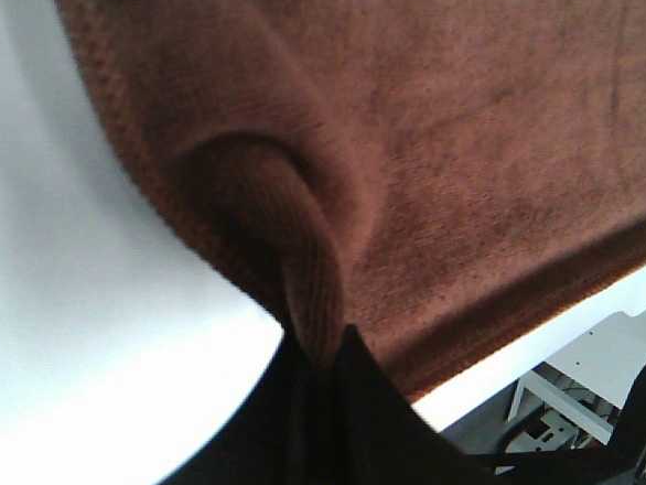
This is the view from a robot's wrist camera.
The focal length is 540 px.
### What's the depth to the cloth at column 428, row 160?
The depth is 16.0 centimetres.

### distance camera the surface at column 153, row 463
The depth is 14.9 centimetres.

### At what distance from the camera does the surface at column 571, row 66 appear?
It's about 18.7 centimetres away.

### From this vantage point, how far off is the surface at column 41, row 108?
The camera is 9.3 centimetres from the surface at column 41, row 108.

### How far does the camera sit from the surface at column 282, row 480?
I'd say 6.6 centimetres.

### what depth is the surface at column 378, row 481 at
Estimated at 6.6 centimetres.

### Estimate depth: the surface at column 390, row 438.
Looks like 7.7 centimetres.

